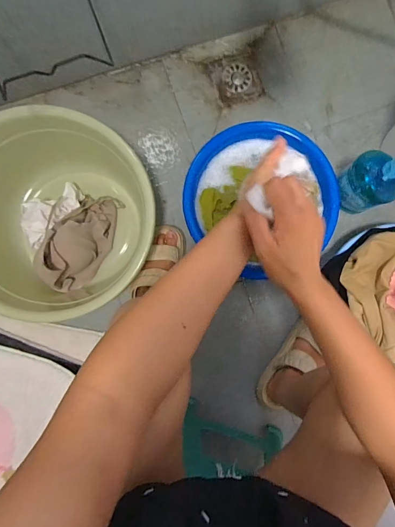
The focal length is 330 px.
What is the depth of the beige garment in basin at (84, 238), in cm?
73.2
